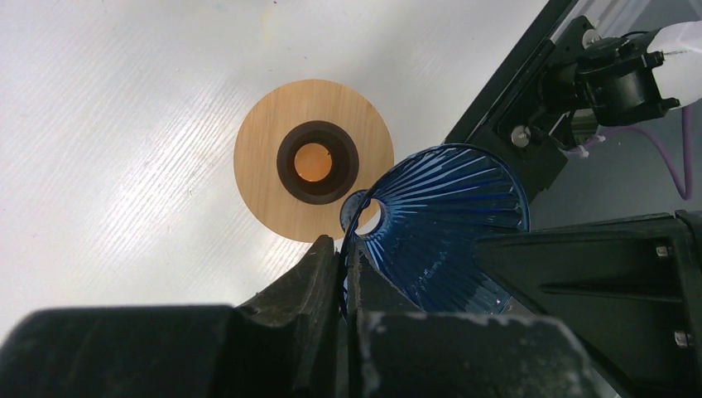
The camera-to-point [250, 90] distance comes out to 15 inches.
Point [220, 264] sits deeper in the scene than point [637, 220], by 10 inches.
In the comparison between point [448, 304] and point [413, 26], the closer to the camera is point [448, 304].
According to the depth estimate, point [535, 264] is 6 inches from the camera.
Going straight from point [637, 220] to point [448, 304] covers 3 inches.
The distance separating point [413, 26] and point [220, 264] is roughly 14 inches.
